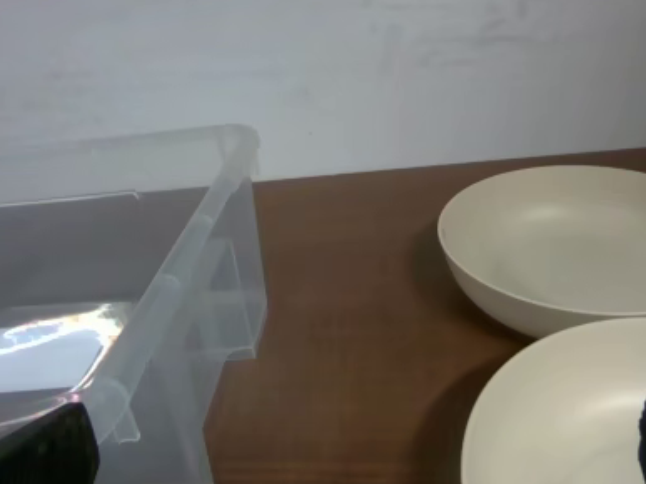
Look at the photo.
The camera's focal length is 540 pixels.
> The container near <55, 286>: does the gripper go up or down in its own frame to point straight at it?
down
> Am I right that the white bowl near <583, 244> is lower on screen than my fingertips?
no
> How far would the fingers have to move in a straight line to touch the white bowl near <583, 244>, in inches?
15.4 in
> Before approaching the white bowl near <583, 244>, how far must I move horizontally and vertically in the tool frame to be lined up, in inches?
7.2 in right and 4.7 in down
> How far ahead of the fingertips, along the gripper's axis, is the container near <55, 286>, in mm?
307 mm
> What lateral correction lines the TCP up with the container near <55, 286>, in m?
0.244 m left
